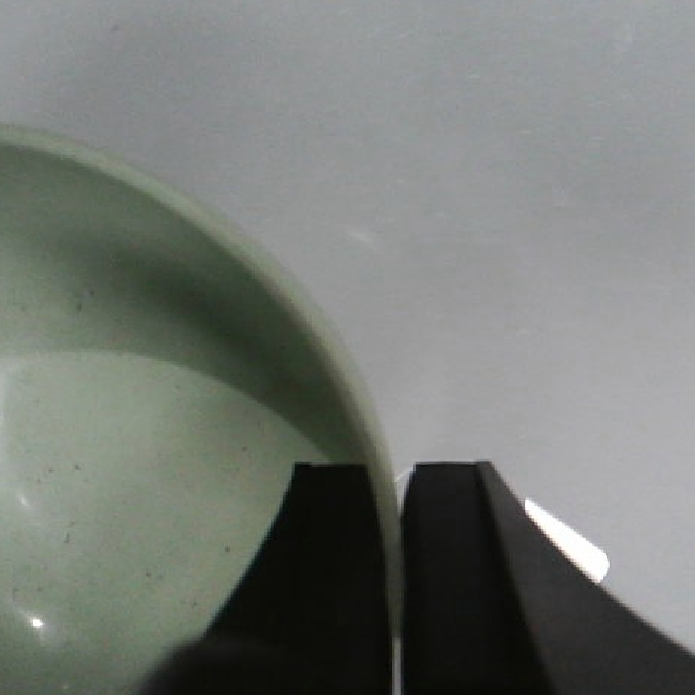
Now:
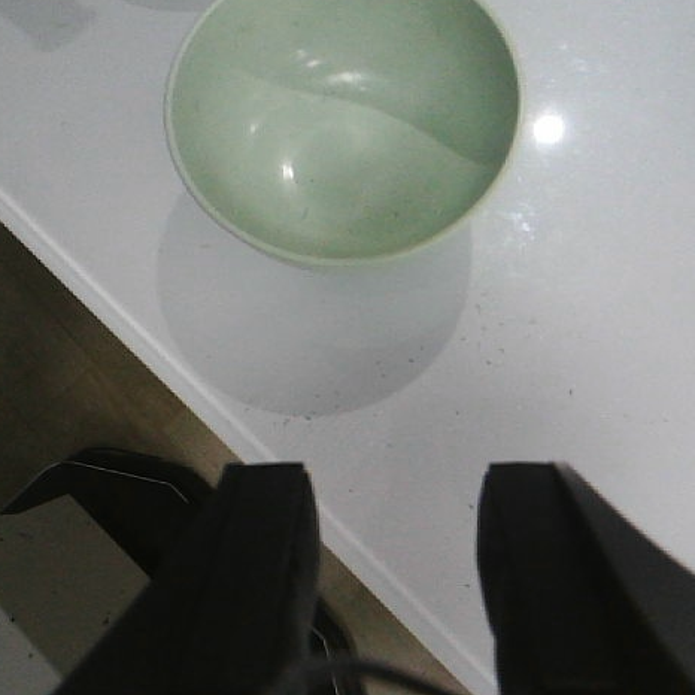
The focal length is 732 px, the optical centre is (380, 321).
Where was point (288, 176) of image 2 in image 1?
[0, 441]
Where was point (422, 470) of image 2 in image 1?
out of view
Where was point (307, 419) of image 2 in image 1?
out of view
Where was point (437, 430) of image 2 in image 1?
out of view
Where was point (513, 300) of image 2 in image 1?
hidden
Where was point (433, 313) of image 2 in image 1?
hidden
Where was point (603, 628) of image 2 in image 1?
on the gripper
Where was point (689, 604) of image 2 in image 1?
on the gripper
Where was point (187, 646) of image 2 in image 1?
on the gripper
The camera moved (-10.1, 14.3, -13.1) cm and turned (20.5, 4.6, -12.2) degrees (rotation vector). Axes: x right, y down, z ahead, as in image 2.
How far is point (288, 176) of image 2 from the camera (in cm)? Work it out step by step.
Same point in image 1: (0, 441)
Lens distortion: small
Without the rotation = (0, 441) rotated by (-20.5, -4.6, 12.2) degrees = (-179, 641)
Disparity in x = -179 - 288 = -467 px
Pixels from centre = -179 - 380 = -559 px
Depth = (focal length * move right - pixels from centre * move ahead) / disparity = (732 * (-10.1) - (-559) * (-13.1)) / (-467) = (-7393.2 - 7322.9) / (-467) = -14716.1 / (-467) = 31.5 cm
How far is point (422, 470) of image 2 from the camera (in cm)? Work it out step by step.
Same point in image 1: out of view, so can't triangulate
Depth by eye ~ 29.6 cm
